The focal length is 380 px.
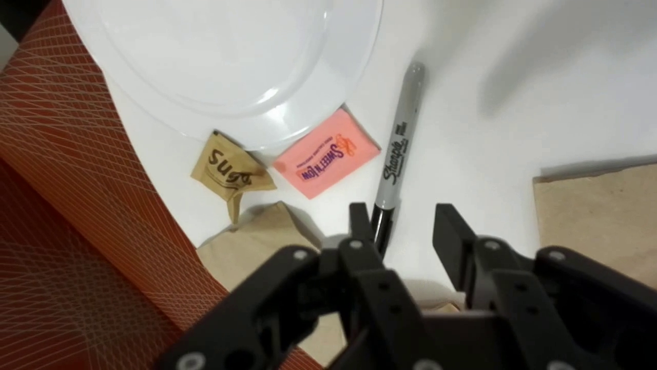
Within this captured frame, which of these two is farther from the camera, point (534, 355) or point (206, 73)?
point (206, 73)

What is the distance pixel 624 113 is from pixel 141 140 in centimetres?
27.8

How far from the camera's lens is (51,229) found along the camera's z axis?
72.7 centimetres

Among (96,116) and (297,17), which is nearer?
(297,17)

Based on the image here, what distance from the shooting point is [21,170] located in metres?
0.709

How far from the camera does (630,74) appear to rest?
16.8cm

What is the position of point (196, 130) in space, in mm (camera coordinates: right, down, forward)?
(-85, -35, 237)

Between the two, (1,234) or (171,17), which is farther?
(1,234)

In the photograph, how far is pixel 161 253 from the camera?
73.0cm

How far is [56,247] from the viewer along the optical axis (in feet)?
2.381

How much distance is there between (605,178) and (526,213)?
41 mm

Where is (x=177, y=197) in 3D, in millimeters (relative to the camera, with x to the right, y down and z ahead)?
(-112, 8, 274)

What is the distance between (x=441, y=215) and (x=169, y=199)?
0.670 feet

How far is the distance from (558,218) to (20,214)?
0.857 metres

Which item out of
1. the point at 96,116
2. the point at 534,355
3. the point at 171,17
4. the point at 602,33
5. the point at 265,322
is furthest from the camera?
the point at 96,116

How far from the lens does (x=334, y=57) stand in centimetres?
19.4

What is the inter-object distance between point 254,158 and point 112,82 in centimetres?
10.1

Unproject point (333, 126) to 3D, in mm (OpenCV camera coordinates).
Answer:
(1, -34, 213)

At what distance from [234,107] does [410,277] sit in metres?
0.159

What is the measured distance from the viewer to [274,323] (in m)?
0.098

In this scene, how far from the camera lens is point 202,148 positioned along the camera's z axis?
0.246 metres

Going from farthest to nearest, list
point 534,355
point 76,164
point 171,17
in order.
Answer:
1. point 76,164
2. point 171,17
3. point 534,355

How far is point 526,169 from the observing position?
200 mm
